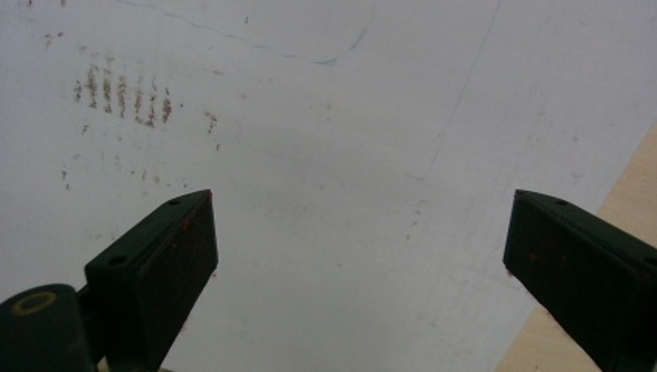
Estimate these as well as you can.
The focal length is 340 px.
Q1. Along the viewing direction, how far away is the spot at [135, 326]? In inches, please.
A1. About 2.4 inches

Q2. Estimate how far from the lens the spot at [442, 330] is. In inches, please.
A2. About 11.4 inches

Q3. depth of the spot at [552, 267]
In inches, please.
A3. About 3.0 inches

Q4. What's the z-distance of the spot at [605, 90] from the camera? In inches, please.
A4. About 8.6 inches

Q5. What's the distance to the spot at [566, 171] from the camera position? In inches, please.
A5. About 9.3 inches

